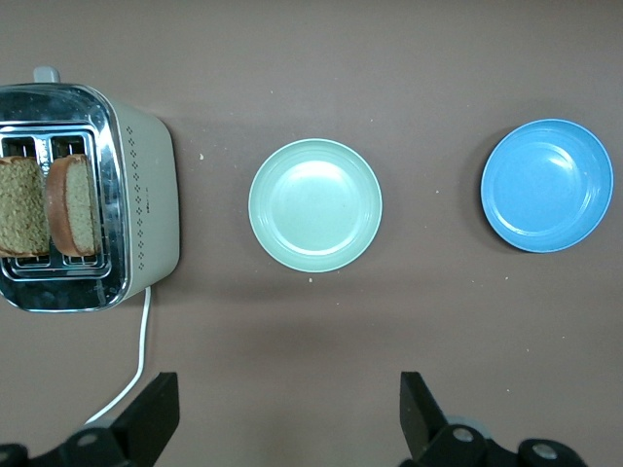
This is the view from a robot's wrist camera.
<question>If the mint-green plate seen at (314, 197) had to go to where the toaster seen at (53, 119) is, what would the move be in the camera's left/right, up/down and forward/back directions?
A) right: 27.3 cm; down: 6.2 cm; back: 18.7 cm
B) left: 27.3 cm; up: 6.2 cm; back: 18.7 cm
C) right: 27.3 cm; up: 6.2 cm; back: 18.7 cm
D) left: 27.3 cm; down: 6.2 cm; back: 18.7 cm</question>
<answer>B)</answer>
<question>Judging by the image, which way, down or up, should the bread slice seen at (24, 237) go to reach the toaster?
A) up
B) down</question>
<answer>A)</answer>
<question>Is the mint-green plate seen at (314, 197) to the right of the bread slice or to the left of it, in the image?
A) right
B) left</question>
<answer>A)</answer>
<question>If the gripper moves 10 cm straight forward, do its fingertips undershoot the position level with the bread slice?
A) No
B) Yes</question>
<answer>B)</answer>
